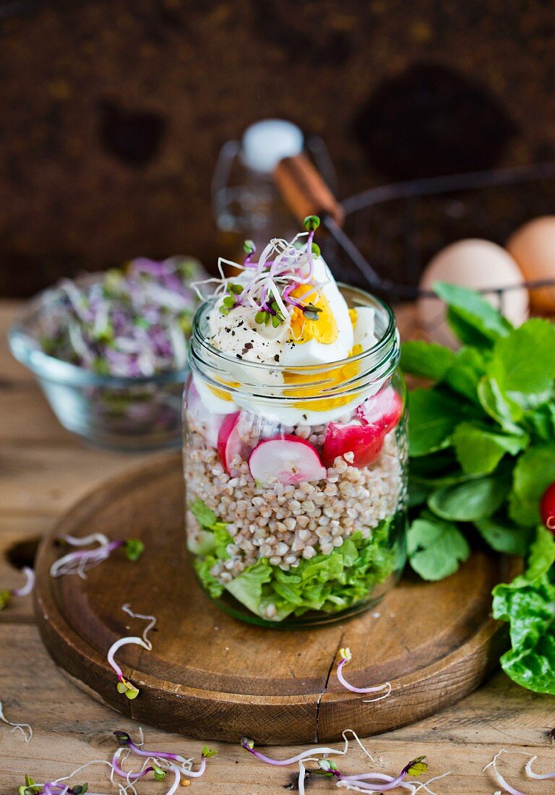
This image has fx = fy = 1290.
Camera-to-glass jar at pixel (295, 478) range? 46.7 cm
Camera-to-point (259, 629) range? 50.2 cm
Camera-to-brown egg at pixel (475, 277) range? 63.5 cm
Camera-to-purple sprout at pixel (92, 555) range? 53.7 cm
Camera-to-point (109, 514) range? 56.2 cm
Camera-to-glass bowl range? 61.9 cm
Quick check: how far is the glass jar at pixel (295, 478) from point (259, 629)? 7.2 cm
